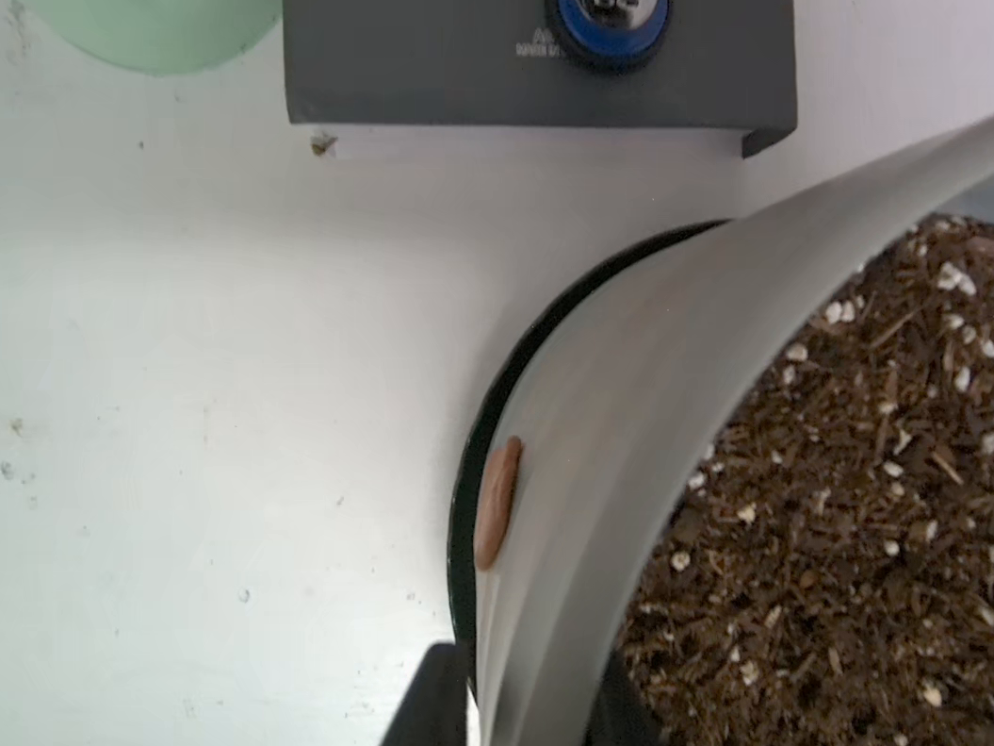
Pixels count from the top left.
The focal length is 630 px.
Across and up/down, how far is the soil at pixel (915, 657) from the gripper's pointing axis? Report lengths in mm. 90mm to the right / 44mm down
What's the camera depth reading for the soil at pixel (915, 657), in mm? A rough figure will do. ~146mm
